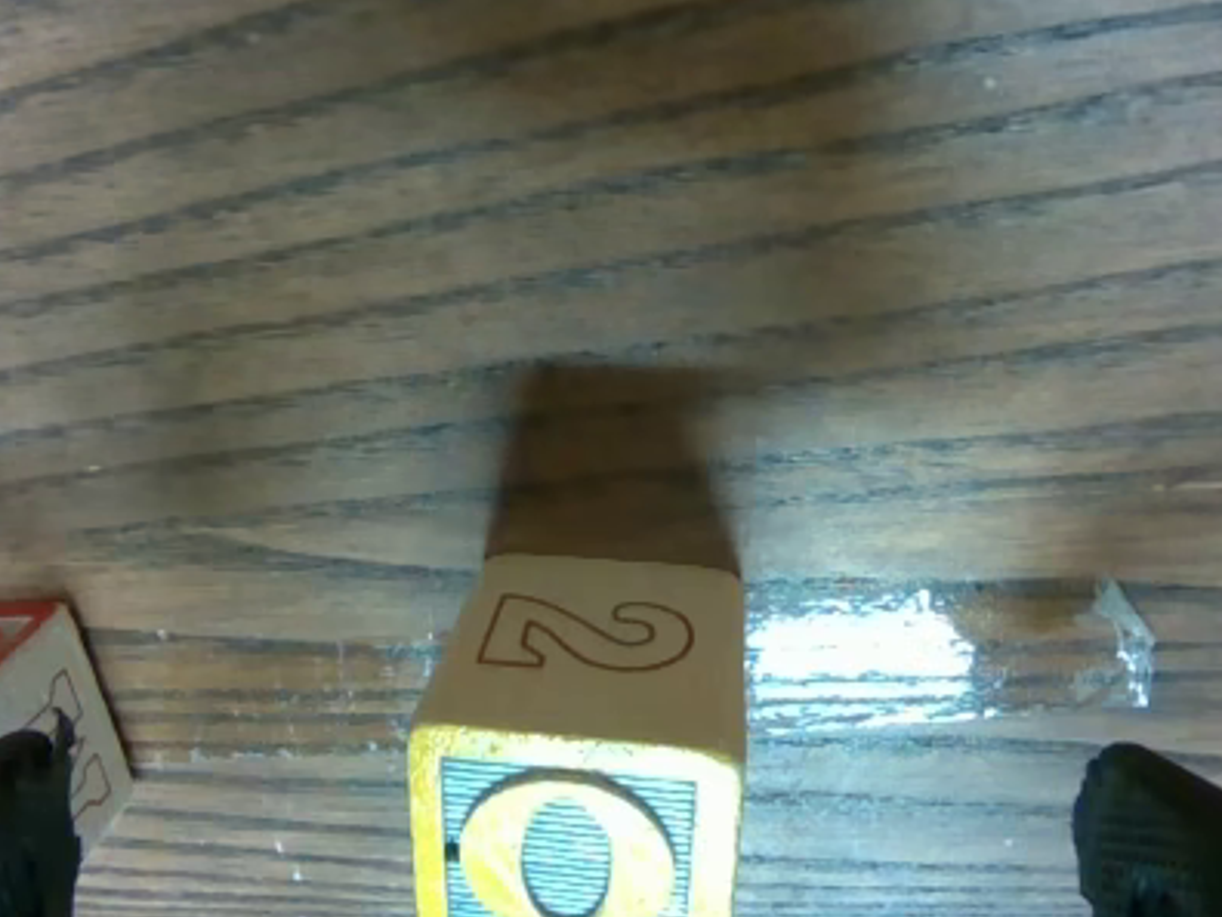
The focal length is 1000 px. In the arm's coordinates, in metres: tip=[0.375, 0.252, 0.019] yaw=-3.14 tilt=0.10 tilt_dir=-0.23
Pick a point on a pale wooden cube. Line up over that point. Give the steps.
Pale wooden cube: pixel (578, 736)
Where the gripper would land: (597, 792)
Gap right in the image ≈ -0.001 m
Gap up in the image ≈ 0.010 m
Image right, in the arm's axes = (cos(yaw), sin(yaw)) = (cos(-3.14), sin(-3.14)) = (-1.000, -0.002)
Image up, in the arm's axes = (-sin(yaw), cos(yaw)) = (0.002, -1.000)
Move = gap right * image right + gap up * image up = -0.001 * (-1.000, -0.002) + 0.010 * (0.002, -1.000) = (0.001, -0.010) m
Goal = tip + move = (0.375, 0.252) + (0.001, -0.010) = (0.376, 0.242) m
Length of the move = sqrt(0.001^2 + (-0.010)^2) = 0.010 m
Lined up already (within 0.02 m)? 0.010 < 0.02, so yes
